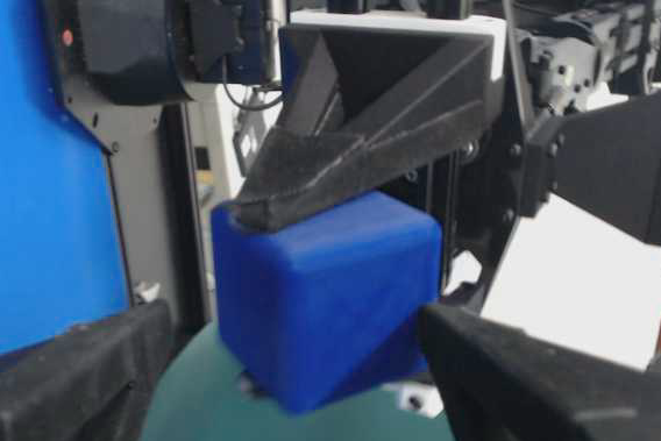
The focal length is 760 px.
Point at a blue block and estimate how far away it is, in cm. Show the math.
Pixel: (321, 296)
Opposite edges: (218, 312), (437, 294)
Apparent span = sqrt((437 - 218)^2 + (312 - 294)^2) = 220 px
Actual span ≈ 5.3 cm
Depth = focal length * actual span / apparent span = 760 * 5.3 / 220 = 18.3 cm
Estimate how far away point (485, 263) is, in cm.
26.1
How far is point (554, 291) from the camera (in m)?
2.83
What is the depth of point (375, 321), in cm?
16.4
